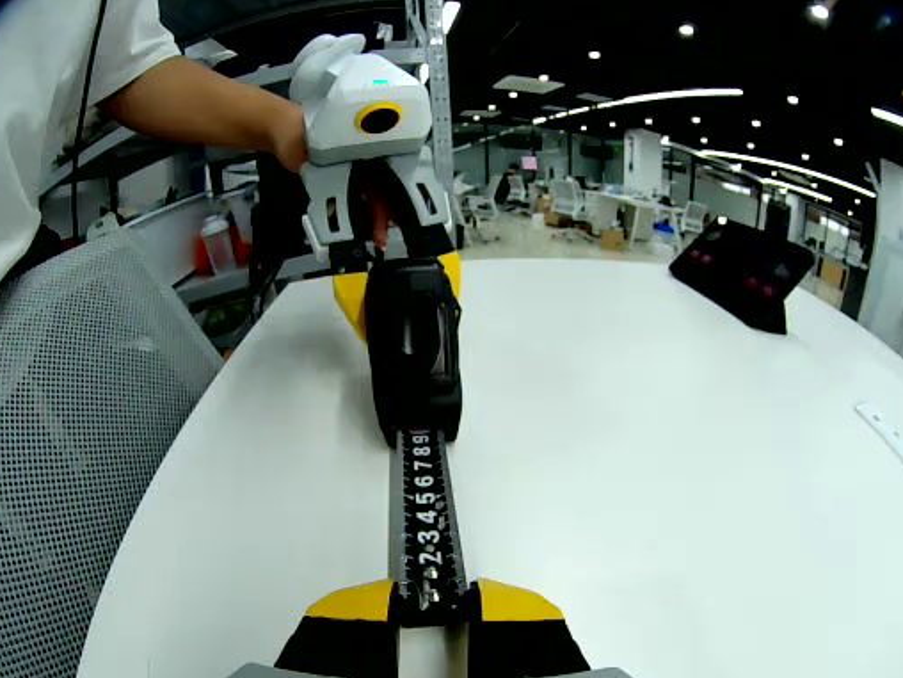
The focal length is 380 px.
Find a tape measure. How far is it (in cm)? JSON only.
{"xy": [432, 572], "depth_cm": 11.4}
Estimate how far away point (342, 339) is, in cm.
31.5
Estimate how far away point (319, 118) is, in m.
0.161
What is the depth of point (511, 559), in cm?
13.6
